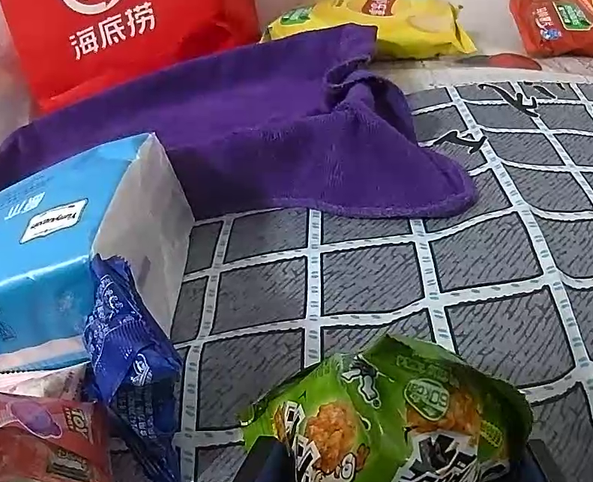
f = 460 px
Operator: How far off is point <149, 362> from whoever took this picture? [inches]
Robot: 4.2 inches
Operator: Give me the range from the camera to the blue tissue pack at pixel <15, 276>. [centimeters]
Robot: 13.6 centimeters
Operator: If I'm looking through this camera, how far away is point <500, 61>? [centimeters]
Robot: 35.6 centimeters
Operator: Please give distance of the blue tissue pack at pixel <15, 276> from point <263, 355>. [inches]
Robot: 3.6 inches
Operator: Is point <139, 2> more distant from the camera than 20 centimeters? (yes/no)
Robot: yes
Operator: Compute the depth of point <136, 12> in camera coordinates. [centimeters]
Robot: 36.8 centimeters
